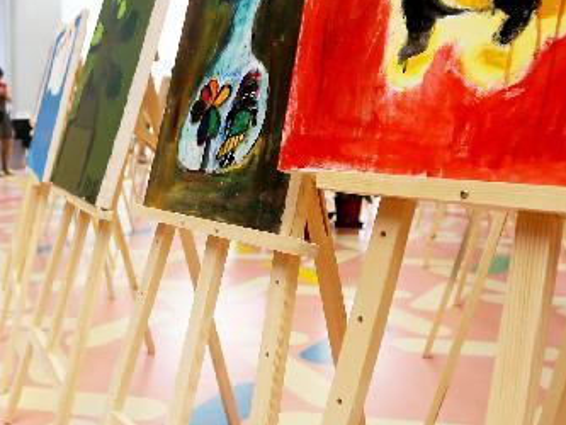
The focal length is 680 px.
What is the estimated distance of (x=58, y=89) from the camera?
234 cm

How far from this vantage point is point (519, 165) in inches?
30.4

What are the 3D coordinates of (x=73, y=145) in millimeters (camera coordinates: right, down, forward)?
(-566, -183, 1742)

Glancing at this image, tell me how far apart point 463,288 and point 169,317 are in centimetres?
144

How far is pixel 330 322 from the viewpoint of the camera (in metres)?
1.26

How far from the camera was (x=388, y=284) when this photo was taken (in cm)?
91

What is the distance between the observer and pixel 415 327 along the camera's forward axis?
9.52ft

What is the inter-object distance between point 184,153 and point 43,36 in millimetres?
11762

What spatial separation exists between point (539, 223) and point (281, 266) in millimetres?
401

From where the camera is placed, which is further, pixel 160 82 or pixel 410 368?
pixel 160 82

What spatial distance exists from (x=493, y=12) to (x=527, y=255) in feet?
0.89

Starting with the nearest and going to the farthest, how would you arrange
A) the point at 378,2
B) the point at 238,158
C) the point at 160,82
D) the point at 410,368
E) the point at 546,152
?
the point at 546,152
the point at 378,2
the point at 238,158
the point at 410,368
the point at 160,82

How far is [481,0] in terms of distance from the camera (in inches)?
32.4

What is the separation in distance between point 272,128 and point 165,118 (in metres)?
0.42

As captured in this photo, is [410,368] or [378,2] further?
[410,368]

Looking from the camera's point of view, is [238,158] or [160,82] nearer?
[238,158]

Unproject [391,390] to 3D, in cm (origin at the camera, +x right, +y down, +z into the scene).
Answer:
(31, 55, 227)

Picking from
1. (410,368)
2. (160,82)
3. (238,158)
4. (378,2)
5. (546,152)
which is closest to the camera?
(546,152)

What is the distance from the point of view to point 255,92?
122 cm

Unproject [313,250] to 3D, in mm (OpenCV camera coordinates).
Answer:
(36, 54, 1051)

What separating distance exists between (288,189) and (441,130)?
30 cm

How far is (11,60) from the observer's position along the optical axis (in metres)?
11.7

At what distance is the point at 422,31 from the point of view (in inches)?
34.2
